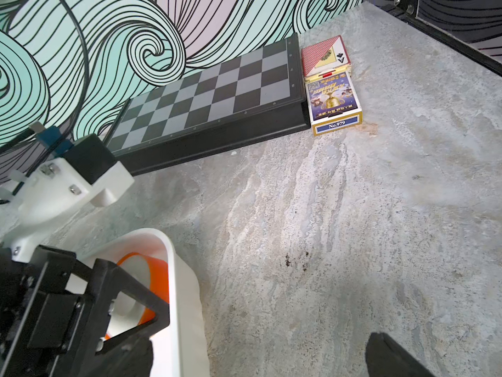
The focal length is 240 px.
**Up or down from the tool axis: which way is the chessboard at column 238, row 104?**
Up.

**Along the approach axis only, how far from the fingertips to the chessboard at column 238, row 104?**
303 mm.

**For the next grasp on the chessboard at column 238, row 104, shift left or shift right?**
Left.

